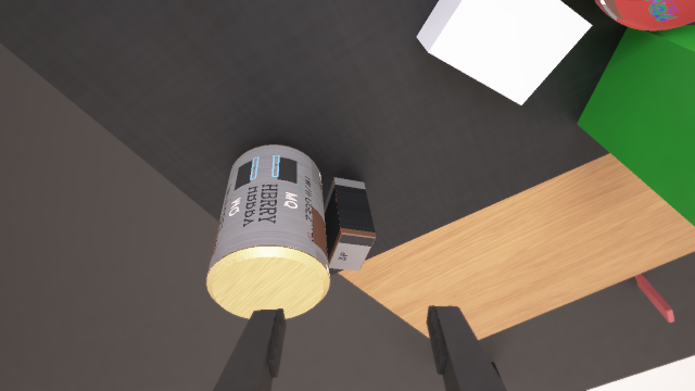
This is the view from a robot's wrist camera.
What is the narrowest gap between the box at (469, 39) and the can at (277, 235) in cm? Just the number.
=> 11.5
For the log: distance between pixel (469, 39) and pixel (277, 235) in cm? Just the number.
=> 16.0
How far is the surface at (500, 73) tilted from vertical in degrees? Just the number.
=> 90
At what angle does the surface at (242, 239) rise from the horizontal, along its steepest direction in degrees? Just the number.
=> 90
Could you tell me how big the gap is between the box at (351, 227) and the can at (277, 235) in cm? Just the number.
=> 0.9
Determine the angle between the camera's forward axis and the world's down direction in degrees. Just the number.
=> 42
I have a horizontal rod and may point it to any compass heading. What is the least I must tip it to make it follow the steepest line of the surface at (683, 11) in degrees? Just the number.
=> 74
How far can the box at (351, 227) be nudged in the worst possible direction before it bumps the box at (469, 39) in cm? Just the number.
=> 12.0
